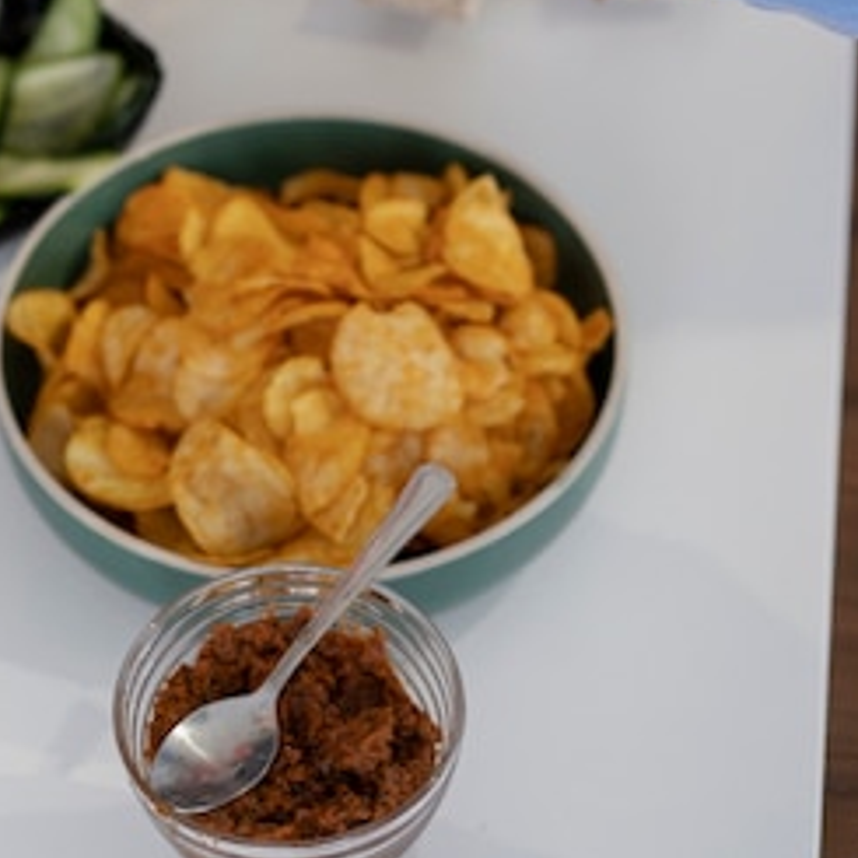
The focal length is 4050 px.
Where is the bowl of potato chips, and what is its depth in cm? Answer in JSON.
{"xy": [302, 355], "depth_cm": 131.0}
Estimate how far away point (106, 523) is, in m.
1.265
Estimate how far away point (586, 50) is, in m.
1.501
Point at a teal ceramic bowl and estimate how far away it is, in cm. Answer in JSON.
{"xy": [264, 173], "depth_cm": 140.0}
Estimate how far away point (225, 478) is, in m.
1.271
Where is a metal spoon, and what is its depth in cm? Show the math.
Pixel: (253, 716)
Opposite edges: (169, 807), (443, 467)
Apparent size = sqrt((443 - 169)**2 + (807 - 467)**2) = 437 px
Physical size ~ 12.8 cm
Distance from the camera = focal length * physical size / apparent size = 4050 * 12.8 / 437 = 118.6 cm
